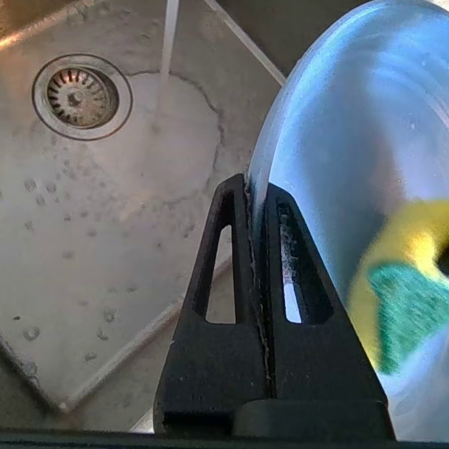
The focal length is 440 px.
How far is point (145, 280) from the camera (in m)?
0.48
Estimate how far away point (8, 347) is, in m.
0.42
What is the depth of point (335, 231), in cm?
19.8
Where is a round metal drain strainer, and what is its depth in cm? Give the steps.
Pixel: (83, 99)
Endpoints: (33, 97), (131, 97)
Apparent size = 131 - 33 = 98 px
Physical size ≈ 11.3 cm
Depth = focal length × physical size / apparent size = 440 × 11.3 / 98 = 50.7 cm
